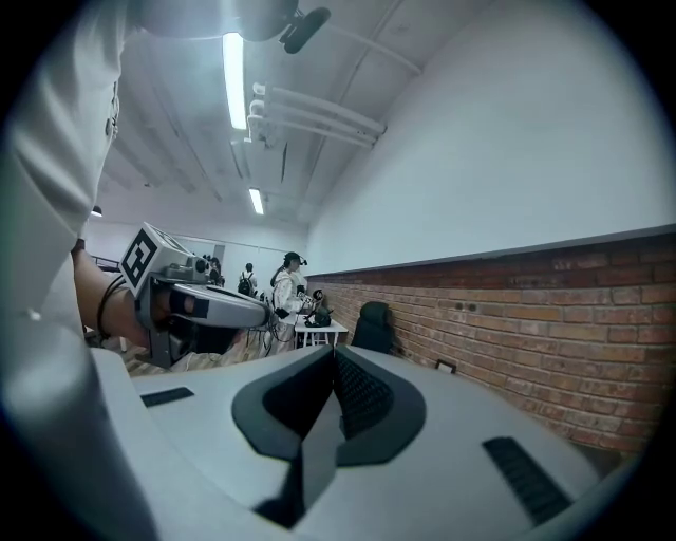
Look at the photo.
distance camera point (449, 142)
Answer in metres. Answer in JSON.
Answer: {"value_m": 0.628}
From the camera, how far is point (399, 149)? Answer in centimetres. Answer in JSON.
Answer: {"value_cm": 106.3}
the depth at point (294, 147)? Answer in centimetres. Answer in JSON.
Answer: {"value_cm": 208.3}
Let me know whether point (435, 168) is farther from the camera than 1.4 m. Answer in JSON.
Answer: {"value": false}
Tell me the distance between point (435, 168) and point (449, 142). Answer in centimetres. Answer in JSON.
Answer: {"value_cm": 17.4}
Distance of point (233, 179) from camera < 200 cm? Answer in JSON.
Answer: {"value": false}
